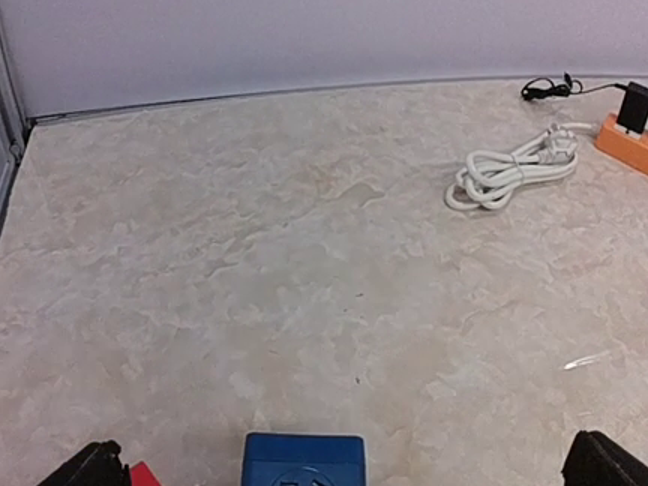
Any idea how far the surface at (410, 296) is from the surface at (548, 320)? (Unit: meters) Answer: 0.110
How far is the surface at (548, 320) from me, looking through this camera? (Unit: meters) Answer: 0.380
Which one is more in the foreground, the surface at (101, 435) or the surface at (110, 56)? Answer: surface at (101, 435)
Is the surface at (51, 369) or is the surface at (525, 27) the farther one from the camera? Answer: surface at (525, 27)
dist the surface at (51, 369) to the surface at (110, 56)? (Unit: meters) Answer: 0.374
How far from the camera would you say the surface at (570, 186) is? (Unit: meters) Answer: 0.502
Could you estimate how far the surface at (410, 296) is from the camera? (Unit: meters) Answer: 0.393
